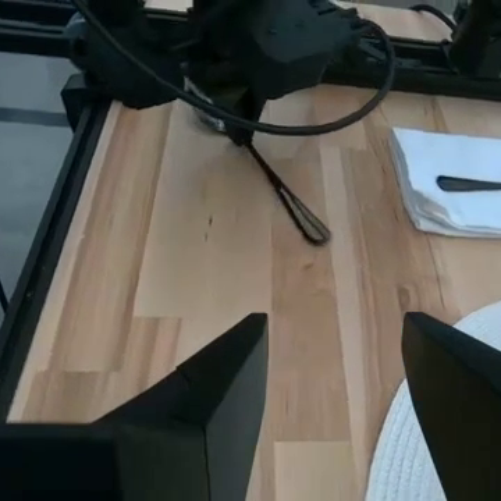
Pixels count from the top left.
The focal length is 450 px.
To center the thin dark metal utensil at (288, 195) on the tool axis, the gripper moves 1.4 centimeters to the left and 2.8 centimeters down.
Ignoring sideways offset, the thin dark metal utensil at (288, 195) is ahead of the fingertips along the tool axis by 25.5 centimeters.
